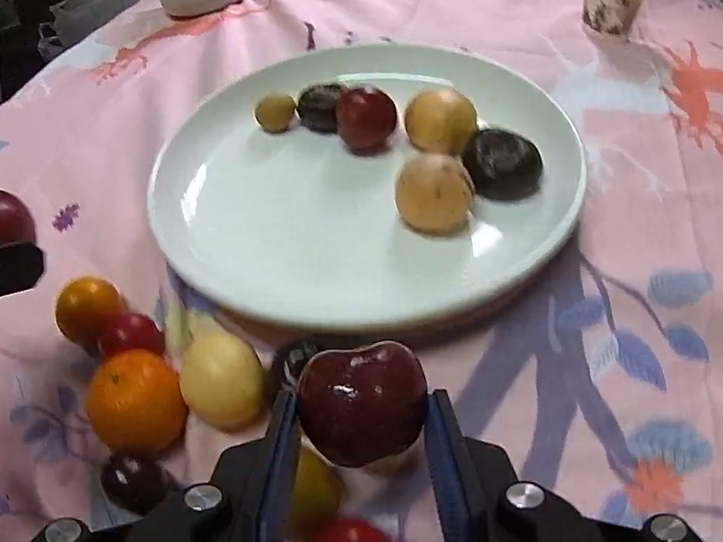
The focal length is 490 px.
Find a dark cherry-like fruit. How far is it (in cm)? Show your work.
Pixel: (361, 402)
Endpoints: (354, 350), (372, 461)
Span in the image = √((372 − 354)² + (461 − 350)²) = 112 px
Real span ≈ 2.8 cm
Depth = focal length × real span ÷ span in the image = 490 × 2.8 ÷ 112 = 12.2 cm
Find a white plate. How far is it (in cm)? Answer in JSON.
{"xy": [286, 228], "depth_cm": 26.8}
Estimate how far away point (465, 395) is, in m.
0.204
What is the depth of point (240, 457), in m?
0.089
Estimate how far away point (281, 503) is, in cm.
8.5
